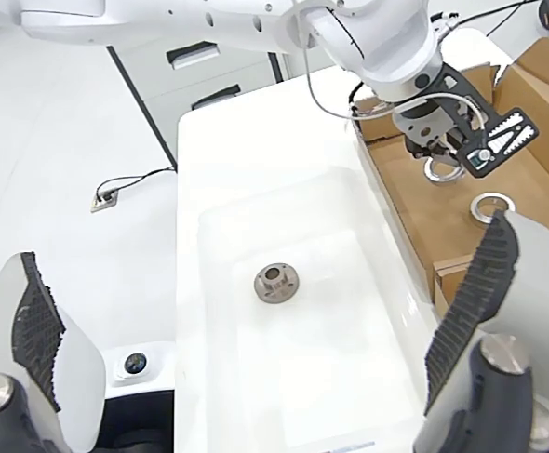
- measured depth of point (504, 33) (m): 2.0
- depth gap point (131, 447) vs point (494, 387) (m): 0.5
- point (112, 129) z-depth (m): 2.3
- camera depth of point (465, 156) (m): 0.4
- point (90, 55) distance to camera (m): 3.0
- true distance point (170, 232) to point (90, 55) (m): 2.0
